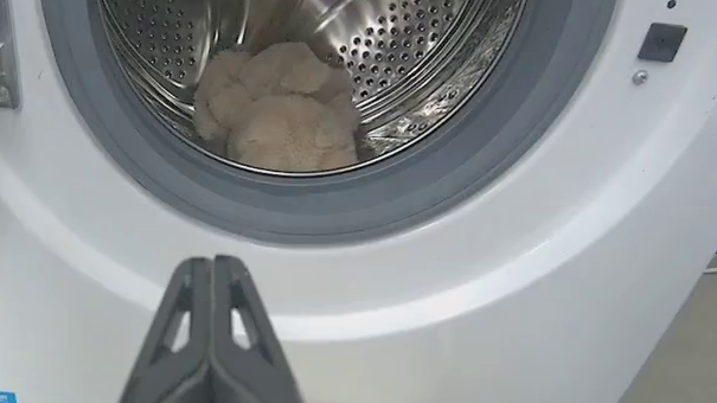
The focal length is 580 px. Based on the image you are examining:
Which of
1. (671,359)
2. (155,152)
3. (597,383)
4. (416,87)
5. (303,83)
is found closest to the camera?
(155,152)

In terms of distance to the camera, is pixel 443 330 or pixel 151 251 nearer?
pixel 151 251

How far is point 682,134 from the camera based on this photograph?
1.369 feet

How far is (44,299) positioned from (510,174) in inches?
14.06

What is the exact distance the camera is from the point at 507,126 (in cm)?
41.6

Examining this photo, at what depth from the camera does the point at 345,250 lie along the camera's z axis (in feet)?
1.465

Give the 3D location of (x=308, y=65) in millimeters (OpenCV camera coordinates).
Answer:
(-58, -150, 657)

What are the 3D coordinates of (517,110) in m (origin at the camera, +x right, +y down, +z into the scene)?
(0.100, -0.058, 0.412)

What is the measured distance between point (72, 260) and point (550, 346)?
0.381m

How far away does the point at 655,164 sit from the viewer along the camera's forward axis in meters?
0.427

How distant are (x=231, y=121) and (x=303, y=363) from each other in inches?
12.17

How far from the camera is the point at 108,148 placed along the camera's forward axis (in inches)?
14.73

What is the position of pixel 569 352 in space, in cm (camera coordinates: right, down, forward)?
(16.6, 12.3, 50.1)

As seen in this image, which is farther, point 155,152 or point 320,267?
point 320,267

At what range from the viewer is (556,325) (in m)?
0.484

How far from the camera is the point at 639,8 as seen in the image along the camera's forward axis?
387 millimetres

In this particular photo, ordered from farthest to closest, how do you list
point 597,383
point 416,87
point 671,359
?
point 671,359 > point 416,87 > point 597,383

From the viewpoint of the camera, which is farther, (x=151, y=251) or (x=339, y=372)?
(x=339, y=372)

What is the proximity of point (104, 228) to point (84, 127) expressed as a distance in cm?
8.0

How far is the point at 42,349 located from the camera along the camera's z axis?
431 millimetres

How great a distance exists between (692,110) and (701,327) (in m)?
0.710

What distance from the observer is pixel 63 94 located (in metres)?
0.354

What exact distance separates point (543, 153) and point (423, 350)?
176 millimetres
